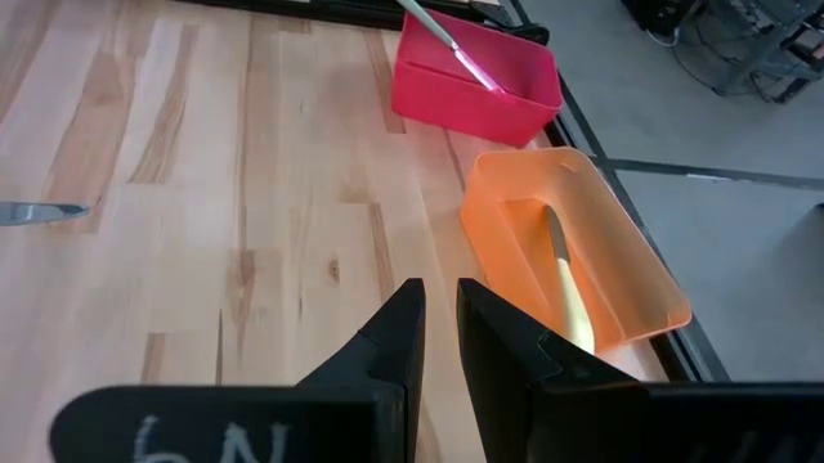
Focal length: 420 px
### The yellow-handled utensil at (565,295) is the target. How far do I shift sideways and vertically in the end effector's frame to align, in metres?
right: 0.102 m, down: 0.095 m

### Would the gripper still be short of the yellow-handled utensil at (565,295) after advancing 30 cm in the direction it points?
no

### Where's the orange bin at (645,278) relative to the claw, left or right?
right

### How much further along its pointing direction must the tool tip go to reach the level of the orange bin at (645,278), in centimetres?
22.2 cm

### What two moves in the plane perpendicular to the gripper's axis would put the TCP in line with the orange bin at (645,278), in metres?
right: 0.188 m, down: 0.106 m

